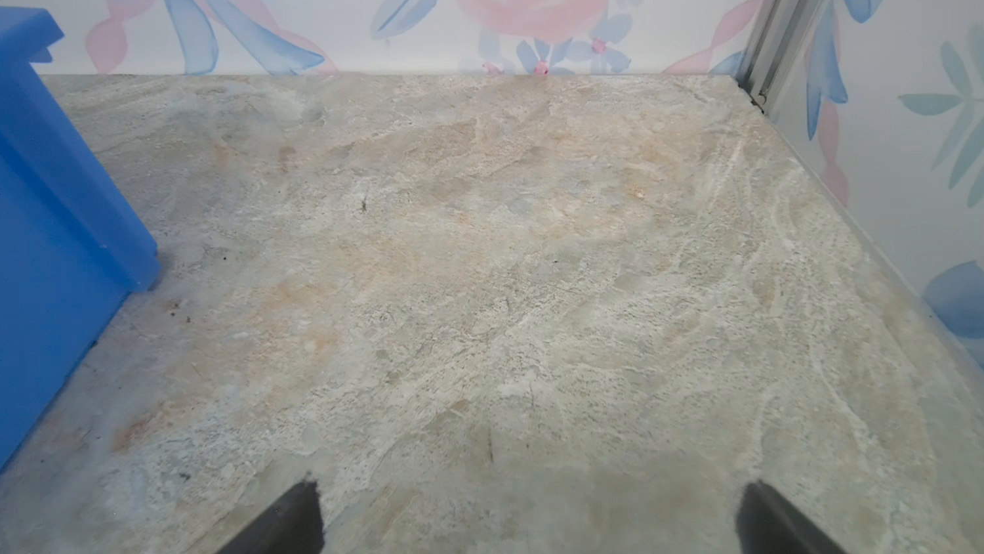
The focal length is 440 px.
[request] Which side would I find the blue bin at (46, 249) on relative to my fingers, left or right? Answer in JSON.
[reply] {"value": "left"}
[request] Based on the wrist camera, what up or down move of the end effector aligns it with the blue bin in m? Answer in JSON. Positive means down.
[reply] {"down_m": -0.010}
